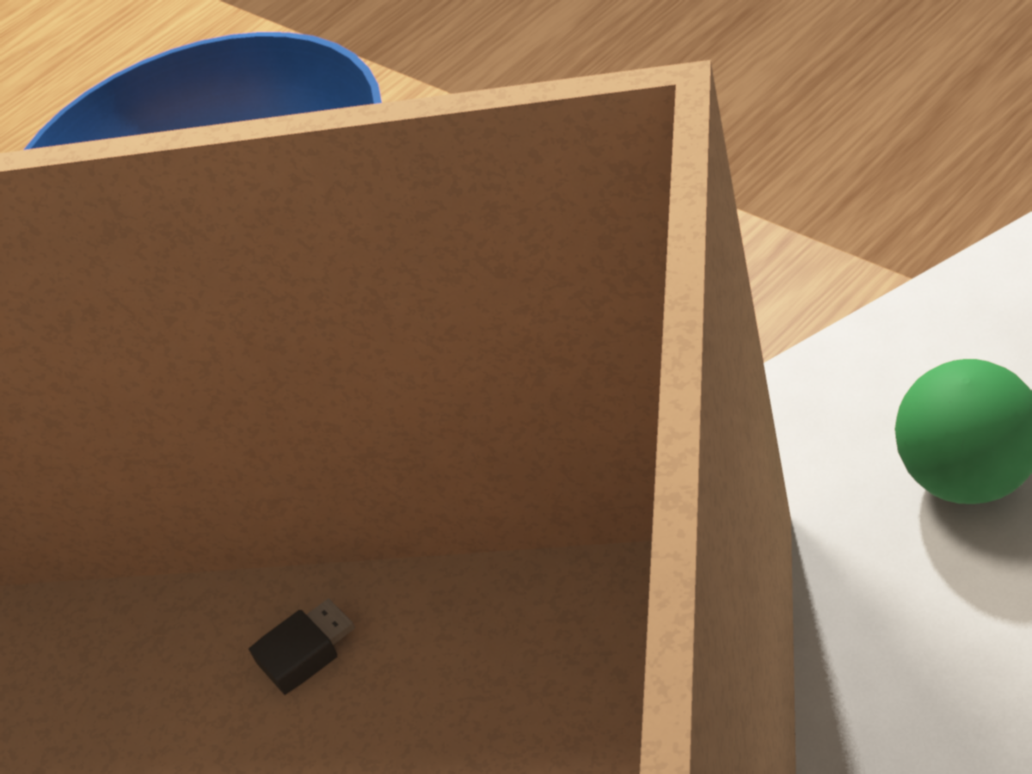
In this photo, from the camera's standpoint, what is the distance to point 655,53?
1771 mm

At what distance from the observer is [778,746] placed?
42.6 centimetres

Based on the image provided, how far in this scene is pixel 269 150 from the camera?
0.435 meters

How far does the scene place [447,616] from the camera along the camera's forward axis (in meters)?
0.528

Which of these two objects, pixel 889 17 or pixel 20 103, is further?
pixel 889 17

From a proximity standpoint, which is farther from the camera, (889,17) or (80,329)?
(889,17)

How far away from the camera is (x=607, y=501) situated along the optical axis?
520mm

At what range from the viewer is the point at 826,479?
0.536 m

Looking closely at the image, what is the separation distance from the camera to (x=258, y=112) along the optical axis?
709 millimetres

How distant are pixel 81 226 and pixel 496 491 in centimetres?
14.6

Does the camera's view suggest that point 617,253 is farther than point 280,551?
No

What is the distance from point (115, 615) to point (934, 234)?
1.070m

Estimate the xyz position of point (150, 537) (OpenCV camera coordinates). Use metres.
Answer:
(-0.117, 0.048, 0.554)

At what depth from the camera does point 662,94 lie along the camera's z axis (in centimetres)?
41.1

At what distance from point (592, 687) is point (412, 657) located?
58 mm

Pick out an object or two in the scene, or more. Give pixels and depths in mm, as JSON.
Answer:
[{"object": "plug", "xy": [301, 645], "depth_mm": 521}]

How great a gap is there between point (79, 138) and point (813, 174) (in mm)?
998

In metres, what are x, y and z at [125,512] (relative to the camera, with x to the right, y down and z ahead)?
(-0.123, 0.039, 0.546)
